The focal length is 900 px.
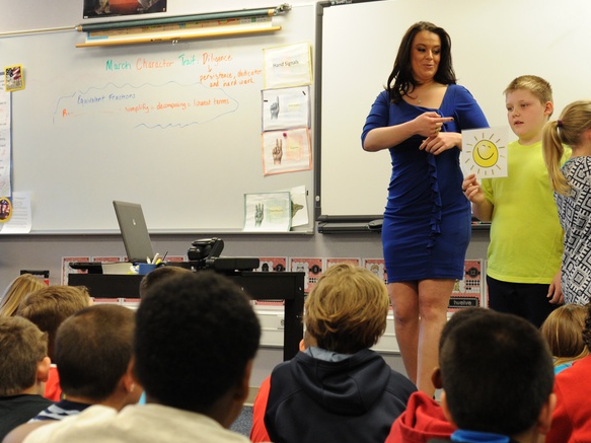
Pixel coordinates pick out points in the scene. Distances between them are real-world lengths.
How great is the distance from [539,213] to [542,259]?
19 centimetres

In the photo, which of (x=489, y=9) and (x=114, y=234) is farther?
(x=114, y=234)

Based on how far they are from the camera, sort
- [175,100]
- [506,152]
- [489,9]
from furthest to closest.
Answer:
[175,100], [489,9], [506,152]

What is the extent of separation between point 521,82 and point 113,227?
10.0 feet

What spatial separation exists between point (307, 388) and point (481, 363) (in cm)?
72

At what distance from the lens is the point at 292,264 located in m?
5.31

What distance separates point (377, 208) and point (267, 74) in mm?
1077

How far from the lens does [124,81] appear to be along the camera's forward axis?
583 centimetres

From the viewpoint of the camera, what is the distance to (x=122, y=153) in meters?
5.83

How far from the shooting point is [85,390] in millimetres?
1638

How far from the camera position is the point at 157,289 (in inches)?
48.1

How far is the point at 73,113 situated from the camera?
598cm

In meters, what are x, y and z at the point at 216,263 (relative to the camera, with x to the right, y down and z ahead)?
(-0.35, 0.18, 4.01)

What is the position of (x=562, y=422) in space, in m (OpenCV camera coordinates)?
(0.54, 0.41, 1.85)

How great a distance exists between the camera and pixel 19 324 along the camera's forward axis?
6.32 feet

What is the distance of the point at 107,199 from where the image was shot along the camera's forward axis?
5.86 meters

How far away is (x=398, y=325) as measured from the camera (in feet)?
11.4

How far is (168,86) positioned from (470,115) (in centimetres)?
268

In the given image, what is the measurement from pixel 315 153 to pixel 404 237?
186 centimetres

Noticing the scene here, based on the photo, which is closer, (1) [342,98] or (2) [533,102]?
(2) [533,102]

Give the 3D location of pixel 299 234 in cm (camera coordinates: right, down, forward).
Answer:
(2, 8, 527)

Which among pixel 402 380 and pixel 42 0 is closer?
pixel 402 380

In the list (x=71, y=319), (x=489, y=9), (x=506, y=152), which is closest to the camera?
(x=71, y=319)
